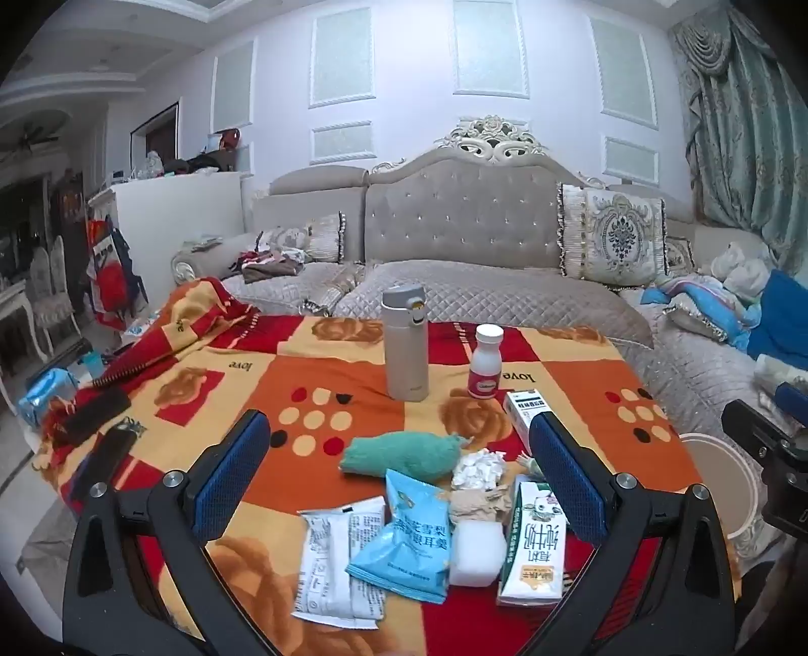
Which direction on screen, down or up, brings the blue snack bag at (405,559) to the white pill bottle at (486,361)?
up
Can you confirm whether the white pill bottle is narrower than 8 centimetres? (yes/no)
Yes
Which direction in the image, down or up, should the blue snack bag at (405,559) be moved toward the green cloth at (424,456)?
up
